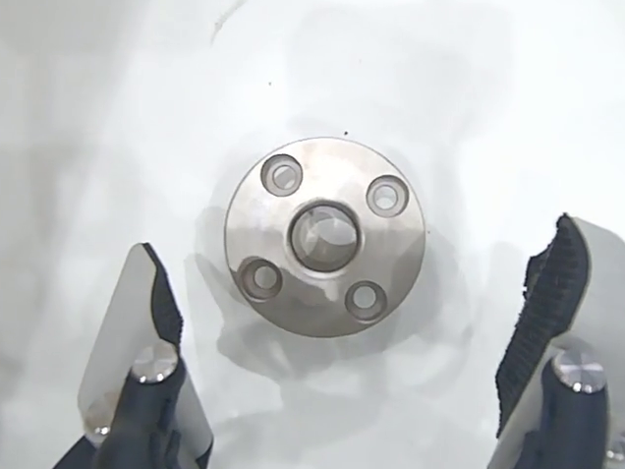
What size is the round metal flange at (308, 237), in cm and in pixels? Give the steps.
True size ~ 5.5 cm
Endpoints: (225, 237), (424, 237)
Size in pixels = 424 - 225 = 199 px
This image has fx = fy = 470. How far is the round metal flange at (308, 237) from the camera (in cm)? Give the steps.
Depth = focal length * true size / size in pixels = 470 * 5.5 / 199 = 13.0 cm
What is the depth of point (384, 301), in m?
0.131
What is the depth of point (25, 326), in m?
0.159
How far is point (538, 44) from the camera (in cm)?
14.9
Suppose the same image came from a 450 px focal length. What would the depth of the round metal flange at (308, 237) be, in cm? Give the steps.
Depth = focal length * true size / size in pixels = 450 * 5.5 / 199 = 12.4 cm
